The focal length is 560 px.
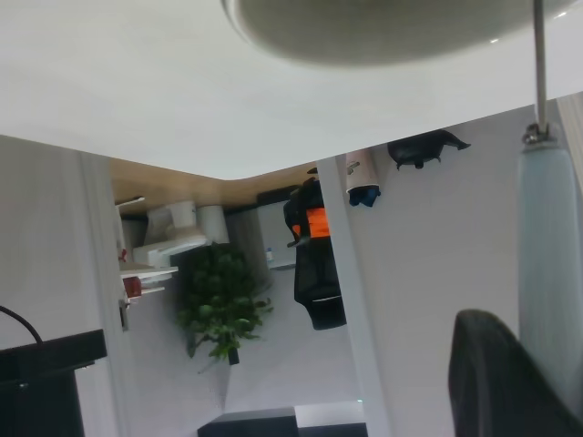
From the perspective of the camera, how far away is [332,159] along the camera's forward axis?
1603 millimetres

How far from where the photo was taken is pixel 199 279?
5156mm

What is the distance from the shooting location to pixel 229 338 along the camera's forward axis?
5272 millimetres

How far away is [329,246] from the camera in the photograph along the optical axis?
3.438 meters

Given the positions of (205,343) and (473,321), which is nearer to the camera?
(473,321)

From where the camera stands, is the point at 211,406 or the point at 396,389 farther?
the point at 211,406

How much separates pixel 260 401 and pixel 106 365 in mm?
3582

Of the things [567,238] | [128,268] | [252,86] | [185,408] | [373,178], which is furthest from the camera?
[185,408]

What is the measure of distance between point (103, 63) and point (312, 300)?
3322 mm

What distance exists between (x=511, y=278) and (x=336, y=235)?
484mm

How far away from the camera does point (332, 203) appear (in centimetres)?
161.4

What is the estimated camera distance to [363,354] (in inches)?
62.49

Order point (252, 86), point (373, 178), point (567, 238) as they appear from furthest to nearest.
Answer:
1. point (373, 178)
2. point (252, 86)
3. point (567, 238)

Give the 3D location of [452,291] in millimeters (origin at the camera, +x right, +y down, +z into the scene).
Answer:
(401, 174, 1450)

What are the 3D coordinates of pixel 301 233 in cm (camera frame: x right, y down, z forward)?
(2.2, 5.4, 347.9)

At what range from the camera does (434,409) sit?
1492mm

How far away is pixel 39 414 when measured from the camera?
1.591ft

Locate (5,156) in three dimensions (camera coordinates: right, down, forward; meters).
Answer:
(-0.848, -0.201, 1.640)

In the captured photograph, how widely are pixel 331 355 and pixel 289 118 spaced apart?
4494mm

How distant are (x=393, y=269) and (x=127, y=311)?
996 mm

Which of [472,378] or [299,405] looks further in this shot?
[299,405]

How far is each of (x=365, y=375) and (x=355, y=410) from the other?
10.975 feet

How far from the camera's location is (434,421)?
1.493 meters
